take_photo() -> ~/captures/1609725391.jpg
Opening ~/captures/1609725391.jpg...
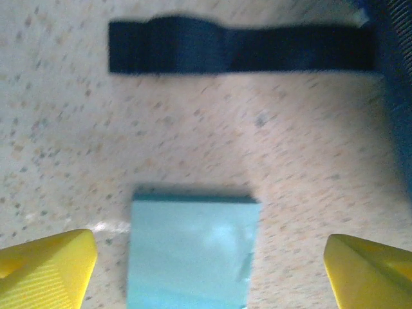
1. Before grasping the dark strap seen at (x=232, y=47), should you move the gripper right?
yes
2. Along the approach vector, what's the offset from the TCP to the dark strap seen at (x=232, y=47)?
approx. 79 mm
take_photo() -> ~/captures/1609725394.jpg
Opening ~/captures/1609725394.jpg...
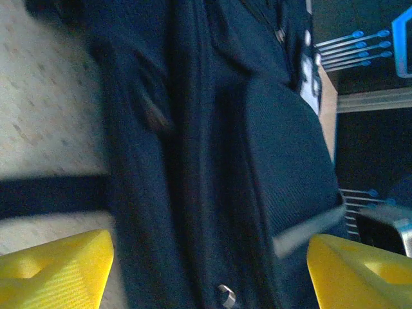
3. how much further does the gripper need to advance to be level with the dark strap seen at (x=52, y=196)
approx. 53 mm
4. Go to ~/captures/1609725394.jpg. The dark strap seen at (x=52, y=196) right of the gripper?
no
